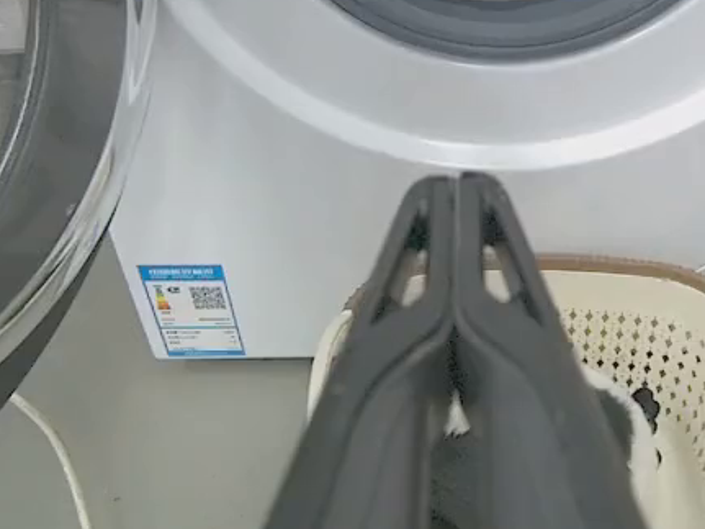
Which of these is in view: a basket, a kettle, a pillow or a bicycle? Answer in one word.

Basket

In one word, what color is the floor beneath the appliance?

Gray

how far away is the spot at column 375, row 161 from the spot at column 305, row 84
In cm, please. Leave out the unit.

7.3

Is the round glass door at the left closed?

No, it's open.

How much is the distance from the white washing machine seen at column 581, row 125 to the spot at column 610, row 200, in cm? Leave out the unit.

6.4

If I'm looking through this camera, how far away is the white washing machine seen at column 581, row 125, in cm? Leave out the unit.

54.8

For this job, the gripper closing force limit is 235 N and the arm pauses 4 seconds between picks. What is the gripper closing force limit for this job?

The gripper closing force limit is 235 N.

